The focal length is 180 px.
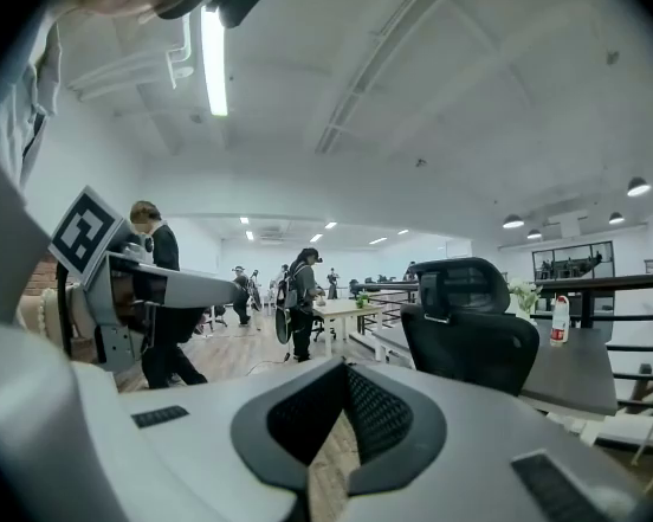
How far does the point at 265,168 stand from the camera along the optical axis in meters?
2.652

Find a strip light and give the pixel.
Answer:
(213, 58)

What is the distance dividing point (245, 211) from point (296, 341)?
78.92 inches

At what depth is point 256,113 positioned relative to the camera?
1979 millimetres

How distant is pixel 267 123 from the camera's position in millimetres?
2191

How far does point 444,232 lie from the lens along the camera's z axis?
3540mm

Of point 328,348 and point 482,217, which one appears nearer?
point 328,348

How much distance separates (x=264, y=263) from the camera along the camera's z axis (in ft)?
17.052

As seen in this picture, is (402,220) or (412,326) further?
(402,220)

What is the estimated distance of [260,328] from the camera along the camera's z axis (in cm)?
384.1

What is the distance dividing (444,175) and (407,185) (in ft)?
2.947

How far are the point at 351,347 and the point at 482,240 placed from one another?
451.7cm

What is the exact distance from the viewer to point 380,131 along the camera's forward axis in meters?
2.393

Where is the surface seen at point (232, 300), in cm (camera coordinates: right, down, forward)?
(-10.0, 4.0, 17.8)

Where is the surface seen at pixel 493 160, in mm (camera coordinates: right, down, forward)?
(3094, -1971, 2277)

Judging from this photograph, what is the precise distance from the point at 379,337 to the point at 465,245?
15.455ft

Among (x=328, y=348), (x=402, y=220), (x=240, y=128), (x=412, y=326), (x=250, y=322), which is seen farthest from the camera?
(x=250, y=322)

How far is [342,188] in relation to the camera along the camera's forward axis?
2.974 m
